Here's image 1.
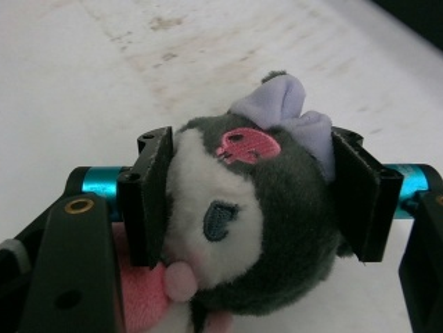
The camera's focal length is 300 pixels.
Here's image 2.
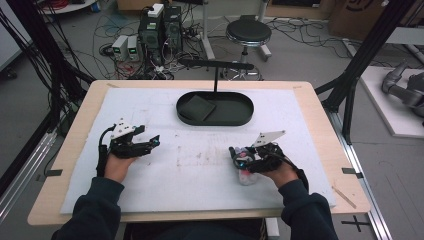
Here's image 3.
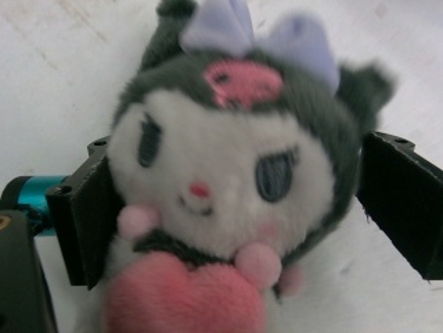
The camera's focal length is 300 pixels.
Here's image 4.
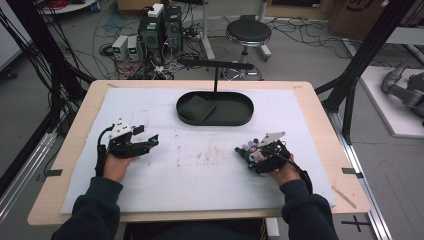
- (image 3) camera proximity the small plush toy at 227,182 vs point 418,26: The small plush toy at 227,182
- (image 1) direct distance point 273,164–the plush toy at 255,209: 14 mm
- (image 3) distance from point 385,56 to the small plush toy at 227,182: 119 mm
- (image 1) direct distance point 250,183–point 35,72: 169 mm
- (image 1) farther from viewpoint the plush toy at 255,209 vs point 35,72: Point 35,72
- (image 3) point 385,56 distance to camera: 141 mm
